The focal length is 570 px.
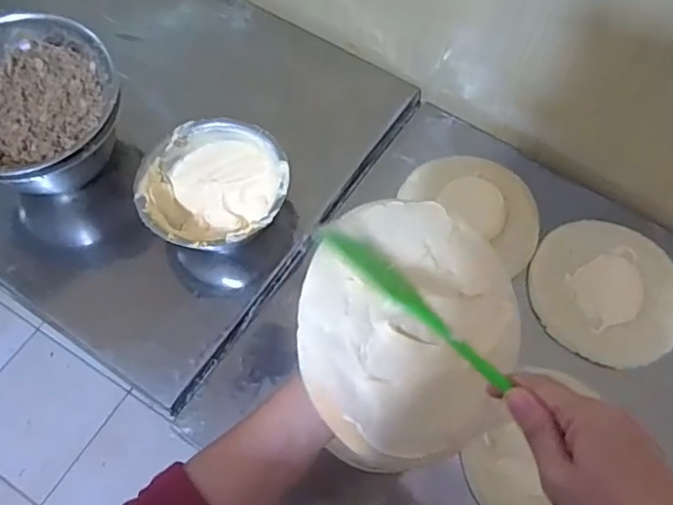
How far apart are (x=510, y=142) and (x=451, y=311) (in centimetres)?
54.2

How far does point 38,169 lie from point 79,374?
854mm

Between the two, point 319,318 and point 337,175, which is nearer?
point 319,318

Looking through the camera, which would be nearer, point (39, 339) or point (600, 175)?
point (600, 175)

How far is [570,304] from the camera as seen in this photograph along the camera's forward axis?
749 millimetres

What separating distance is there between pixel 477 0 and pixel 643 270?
1.370ft

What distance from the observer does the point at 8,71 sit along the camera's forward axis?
77.9cm

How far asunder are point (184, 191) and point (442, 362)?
50.4 cm

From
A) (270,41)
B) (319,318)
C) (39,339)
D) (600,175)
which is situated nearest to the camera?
(319,318)

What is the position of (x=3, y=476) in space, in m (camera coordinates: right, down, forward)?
(-0.749, 0.505, 1.289)

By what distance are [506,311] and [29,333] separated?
1.36 meters

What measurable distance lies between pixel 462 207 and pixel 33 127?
0.59 metres

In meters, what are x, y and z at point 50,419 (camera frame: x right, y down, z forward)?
(-0.683, 0.401, 1.370)

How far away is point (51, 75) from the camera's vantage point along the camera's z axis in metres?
0.79

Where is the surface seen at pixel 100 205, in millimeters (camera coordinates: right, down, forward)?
(-367, -73, 892)

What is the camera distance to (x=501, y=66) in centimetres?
79.5

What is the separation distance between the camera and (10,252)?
32.70 inches

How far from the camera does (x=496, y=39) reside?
0.77 meters

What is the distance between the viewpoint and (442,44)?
0.84 m

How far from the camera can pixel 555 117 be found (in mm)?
804

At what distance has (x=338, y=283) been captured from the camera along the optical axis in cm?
38.6

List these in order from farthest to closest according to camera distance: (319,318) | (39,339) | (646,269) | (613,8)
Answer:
(39,339) → (646,269) → (613,8) → (319,318)

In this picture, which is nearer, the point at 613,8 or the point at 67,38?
the point at 613,8
